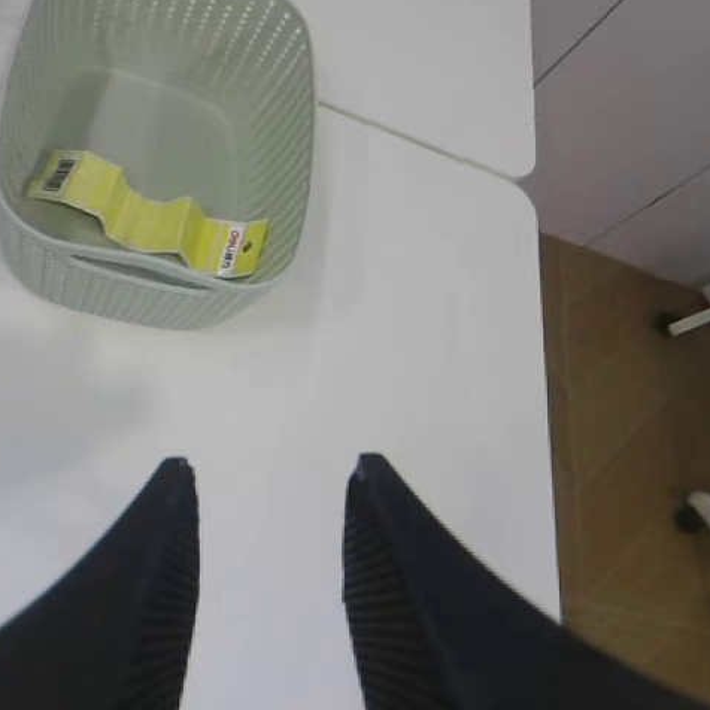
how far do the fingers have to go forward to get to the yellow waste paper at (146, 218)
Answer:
32.6 cm
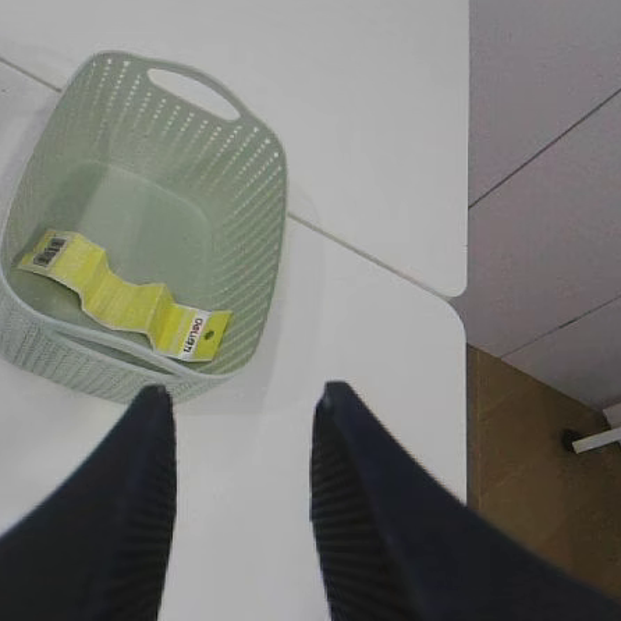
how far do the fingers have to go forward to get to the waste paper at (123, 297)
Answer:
30.1 cm
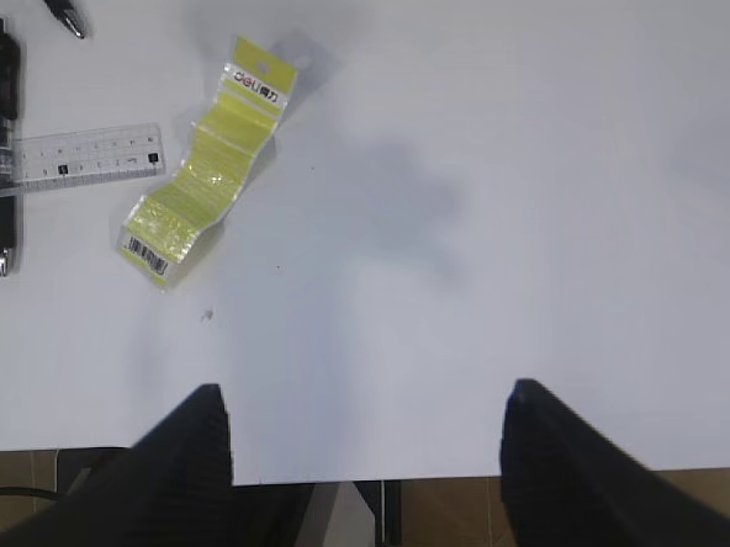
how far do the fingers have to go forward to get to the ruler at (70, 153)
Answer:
25.2 cm
